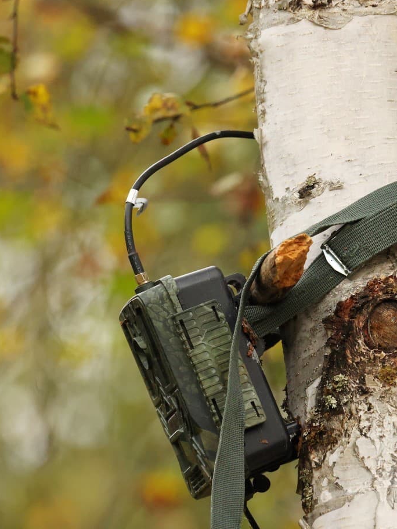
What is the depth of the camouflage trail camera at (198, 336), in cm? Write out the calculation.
Opposite edges: (195, 138), (251, 496)
Physical size: about 22.7 cm
Size in the image = sqrt((251 - 195)^2 + (496 - 138)^2) = 362 px
Focal length: about 7450 px
Distance from the camera = focal length * physical size / size in the image = 7450 * 22.7 / 362 = 467.2 cm
